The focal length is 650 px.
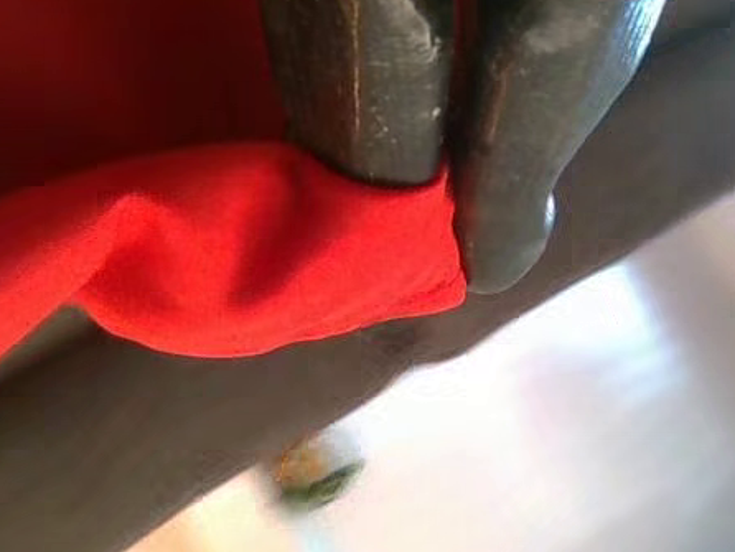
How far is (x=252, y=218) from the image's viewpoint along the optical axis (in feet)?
0.207

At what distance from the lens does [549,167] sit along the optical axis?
6.7cm

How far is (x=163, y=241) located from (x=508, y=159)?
34mm

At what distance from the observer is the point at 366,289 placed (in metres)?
0.069

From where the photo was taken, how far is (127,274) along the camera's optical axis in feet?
0.207

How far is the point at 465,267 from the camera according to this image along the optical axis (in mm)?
87

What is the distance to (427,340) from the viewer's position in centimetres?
72.9

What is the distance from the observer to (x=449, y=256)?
0.079 m

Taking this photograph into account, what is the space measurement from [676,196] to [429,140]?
82.2cm

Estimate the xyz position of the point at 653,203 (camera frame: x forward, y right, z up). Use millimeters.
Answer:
(785, 346, 88)

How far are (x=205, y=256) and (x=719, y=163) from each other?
87.6 centimetres

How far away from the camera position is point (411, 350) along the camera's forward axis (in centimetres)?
73.4

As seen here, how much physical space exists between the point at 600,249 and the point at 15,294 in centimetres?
77.9

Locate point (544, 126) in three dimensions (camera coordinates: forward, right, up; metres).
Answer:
(0.060, 0.016, 0.014)

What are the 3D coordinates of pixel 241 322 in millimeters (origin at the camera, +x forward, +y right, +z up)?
(66, -13, -5)

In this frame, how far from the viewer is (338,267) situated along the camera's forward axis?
0.066 meters

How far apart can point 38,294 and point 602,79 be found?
5.4cm
